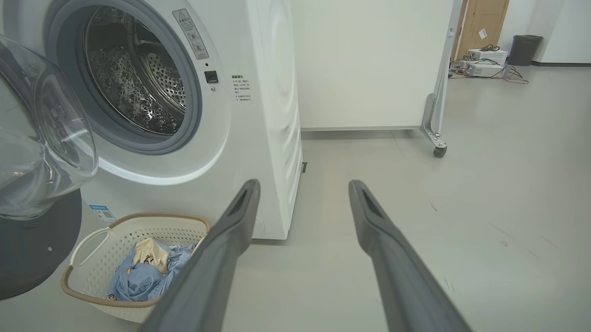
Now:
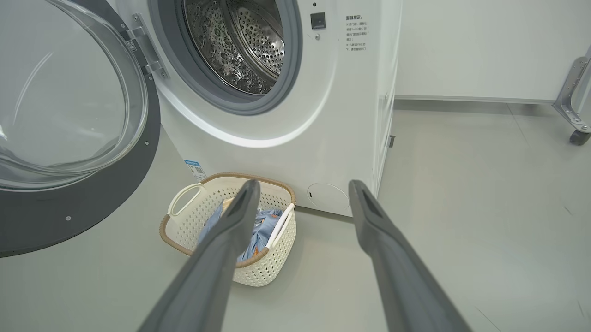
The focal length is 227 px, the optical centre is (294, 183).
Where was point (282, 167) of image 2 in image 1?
[198, 201]
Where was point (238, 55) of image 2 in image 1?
[149, 96]
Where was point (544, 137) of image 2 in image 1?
[417, 154]
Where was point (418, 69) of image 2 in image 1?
[319, 106]
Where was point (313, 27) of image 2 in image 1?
[208, 82]
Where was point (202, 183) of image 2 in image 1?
[110, 227]
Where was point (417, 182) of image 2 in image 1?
[325, 201]
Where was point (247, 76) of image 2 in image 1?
[160, 115]
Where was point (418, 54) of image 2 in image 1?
[317, 95]
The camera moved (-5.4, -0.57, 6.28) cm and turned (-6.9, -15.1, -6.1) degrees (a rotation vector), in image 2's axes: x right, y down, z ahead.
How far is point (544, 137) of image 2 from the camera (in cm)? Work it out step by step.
Match in image 1: (417, 154)
Lens distortion: too large to triangulate
Depth ≈ 68.9 cm
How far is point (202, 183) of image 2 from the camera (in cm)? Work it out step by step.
Match in image 1: (110, 227)
Lens distortion: small
Corrected for the turn = (110, 227) rotated by (6.9, 15.1, 6.1) degrees = (193, 181)
Shift in x = 193 − 202 = -9 px, too small to triangulate
Depth ≈ 57.4 cm
